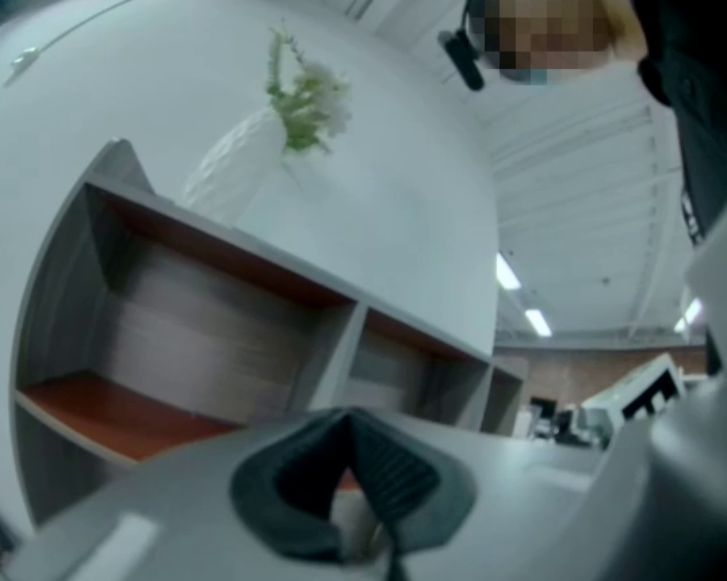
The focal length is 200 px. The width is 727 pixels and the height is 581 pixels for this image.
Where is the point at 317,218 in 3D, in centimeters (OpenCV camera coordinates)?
(-7.9, -12.7, 34.4)

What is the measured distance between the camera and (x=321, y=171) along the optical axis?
0.364 metres

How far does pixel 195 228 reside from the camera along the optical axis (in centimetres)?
13.1

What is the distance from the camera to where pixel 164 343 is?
18.6 cm

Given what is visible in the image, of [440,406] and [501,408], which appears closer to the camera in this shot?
[440,406]

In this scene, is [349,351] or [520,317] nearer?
[349,351]

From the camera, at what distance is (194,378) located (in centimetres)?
20.1

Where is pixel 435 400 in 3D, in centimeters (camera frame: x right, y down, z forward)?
(15.9, 23.4, 39.7)

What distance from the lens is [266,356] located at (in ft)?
0.857

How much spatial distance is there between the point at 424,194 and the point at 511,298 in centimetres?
342.1

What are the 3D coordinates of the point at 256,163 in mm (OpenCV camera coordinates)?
(-114, -144, 190)

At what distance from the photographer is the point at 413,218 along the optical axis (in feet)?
1.594

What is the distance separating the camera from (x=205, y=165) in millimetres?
150

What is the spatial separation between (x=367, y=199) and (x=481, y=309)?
19.33 inches

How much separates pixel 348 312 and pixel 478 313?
550 mm

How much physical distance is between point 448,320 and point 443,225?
264mm

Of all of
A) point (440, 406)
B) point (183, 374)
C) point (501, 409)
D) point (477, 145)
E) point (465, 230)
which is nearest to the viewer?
point (183, 374)

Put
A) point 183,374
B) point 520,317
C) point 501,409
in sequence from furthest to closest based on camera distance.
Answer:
point 520,317 > point 501,409 > point 183,374

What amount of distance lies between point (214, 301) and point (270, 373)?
0.128m

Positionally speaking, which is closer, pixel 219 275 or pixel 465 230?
pixel 219 275

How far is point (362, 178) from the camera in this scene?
1.370 ft

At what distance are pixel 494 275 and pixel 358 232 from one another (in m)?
0.615

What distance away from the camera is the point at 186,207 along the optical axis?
0.456ft
